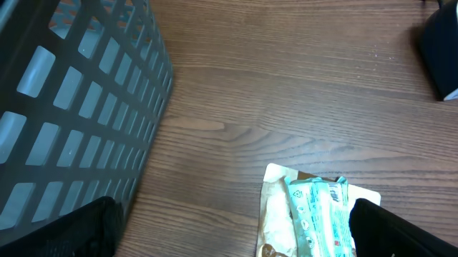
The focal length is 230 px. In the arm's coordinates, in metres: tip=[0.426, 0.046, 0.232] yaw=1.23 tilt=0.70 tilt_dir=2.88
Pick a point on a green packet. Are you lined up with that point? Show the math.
Green packet: pixel (318, 196)
Going straight down, the gripper lands at: (239, 194)
Gap right in the image: about 0.098 m
Gap up in the image: about -0.001 m
Image right, in the arm's axes = (cos(yaw), sin(yaw)) = (cos(1.23), sin(1.23)) = (0.334, 0.942)
Image up, in the arm's axes = (-sin(yaw), cos(yaw)) = (-0.942, 0.334)
Move = gap right * image right + gap up * image up = 0.098 * (0.334, 0.942) + (-0.001) * (-0.942, 0.334) = (0.034, 0.092) m
New position = tip + move = (0.426, 0.046) + (0.034, 0.092) = (0.460, 0.138) m
Length of the move = sqrt(0.034^2 + 0.092^2) = 0.098 m
Lined up (within 0.02 m)? 0.098 >= 0.02, so no
